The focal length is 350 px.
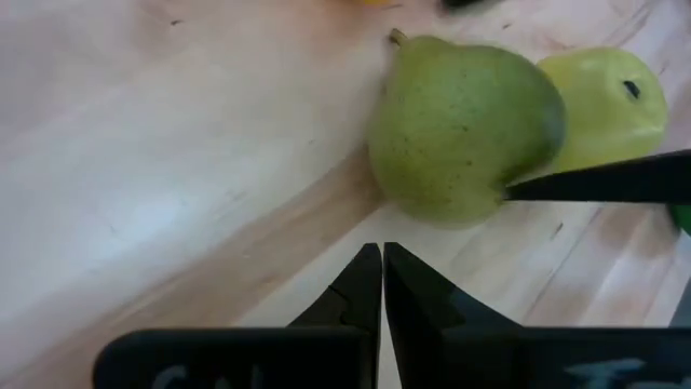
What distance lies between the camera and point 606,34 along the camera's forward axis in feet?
0.997

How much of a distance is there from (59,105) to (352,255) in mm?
125

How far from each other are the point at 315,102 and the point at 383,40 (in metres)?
0.060

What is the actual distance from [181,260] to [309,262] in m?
0.050

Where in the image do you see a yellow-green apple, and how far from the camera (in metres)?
(605,103), 0.181 metres

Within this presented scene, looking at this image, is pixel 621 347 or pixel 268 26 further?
pixel 268 26

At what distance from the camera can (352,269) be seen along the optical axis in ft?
0.278

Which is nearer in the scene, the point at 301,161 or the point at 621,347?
the point at 621,347

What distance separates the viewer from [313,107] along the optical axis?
0.546ft

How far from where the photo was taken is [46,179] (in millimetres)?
117

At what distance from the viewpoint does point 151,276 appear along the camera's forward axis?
12.4 centimetres

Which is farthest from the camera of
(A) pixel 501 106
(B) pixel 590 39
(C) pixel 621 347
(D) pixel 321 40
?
(B) pixel 590 39

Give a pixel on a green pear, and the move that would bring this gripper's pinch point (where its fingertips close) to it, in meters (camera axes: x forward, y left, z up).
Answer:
[464, 129], offset (0.013, -0.031, 0.043)

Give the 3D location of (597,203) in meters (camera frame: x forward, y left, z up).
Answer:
(0.245, -0.176, -0.004)

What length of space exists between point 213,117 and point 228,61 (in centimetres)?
2.8

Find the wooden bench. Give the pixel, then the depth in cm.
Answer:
(162, 162), 13.4 cm

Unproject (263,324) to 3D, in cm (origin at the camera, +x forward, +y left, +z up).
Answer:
(13.7, 3.3, -5.0)

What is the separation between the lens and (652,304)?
24.8cm

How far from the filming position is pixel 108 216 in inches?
4.83

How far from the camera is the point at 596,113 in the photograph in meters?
0.183
